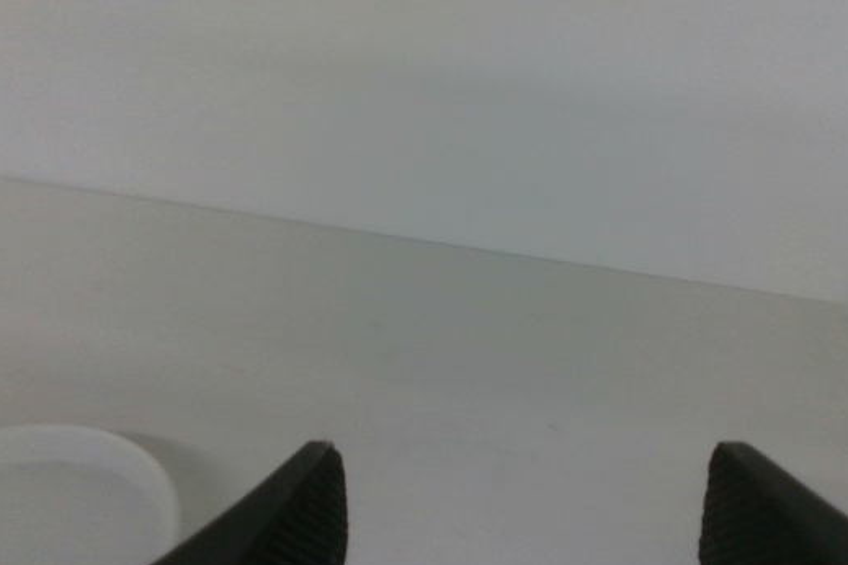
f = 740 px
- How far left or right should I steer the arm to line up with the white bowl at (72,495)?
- Left: 24.1 centimetres.
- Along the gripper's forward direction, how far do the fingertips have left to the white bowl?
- Roughly 24.7 centimetres.
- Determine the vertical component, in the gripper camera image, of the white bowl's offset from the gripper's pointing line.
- Down: 17.8 centimetres.
